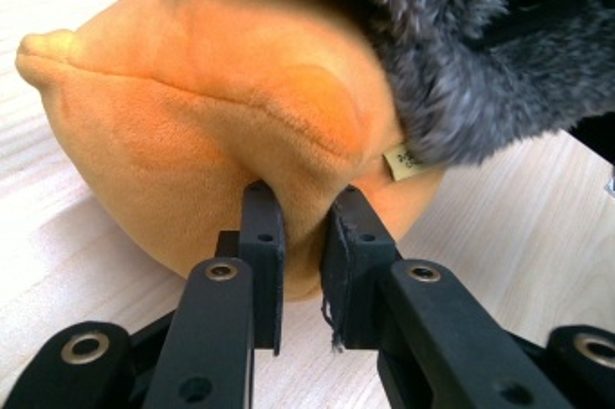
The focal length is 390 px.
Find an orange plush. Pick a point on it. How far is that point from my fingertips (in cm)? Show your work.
Where the fingertips would meet: pixel (298, 218), depth ≈ 11.4 cm
Orange plush: pixel (215, 87), depth ≈ 9.0 cm
Forward = object depth - fingertip depth = 9.0 - 11.4 = -2.4 cm
Right of the fingertips ≈ -2.1 cm
Down from the fingertips ≈ -3.2 cm
Straight-line distance = √(forward² + right² + down²) = √((-2.4)² + (-2.1)² + (-3.2)²) = 4.5 cm
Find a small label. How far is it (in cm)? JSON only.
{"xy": [406, 166], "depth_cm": 10.7}
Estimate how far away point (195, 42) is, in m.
0.11
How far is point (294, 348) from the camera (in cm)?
15.4
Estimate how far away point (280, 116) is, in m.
0.08
